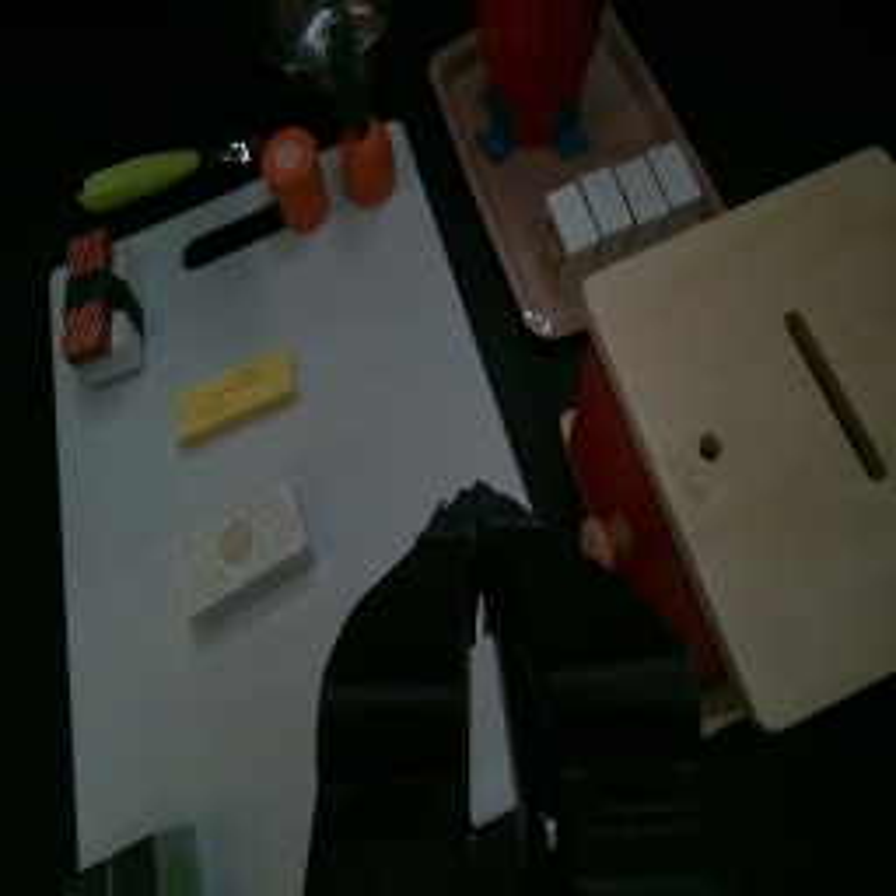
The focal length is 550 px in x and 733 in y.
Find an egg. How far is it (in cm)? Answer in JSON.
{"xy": [239, 397], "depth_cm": 33.5}
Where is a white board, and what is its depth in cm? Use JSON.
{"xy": [267, 701], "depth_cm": 28.7}
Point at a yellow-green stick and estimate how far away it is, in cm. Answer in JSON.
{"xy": [145, 180], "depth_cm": 39.6}
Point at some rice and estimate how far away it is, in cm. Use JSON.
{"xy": [250, 551], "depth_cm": 29.2}
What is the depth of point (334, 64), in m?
0.322
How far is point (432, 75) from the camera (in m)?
0.409
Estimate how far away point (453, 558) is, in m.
0.103
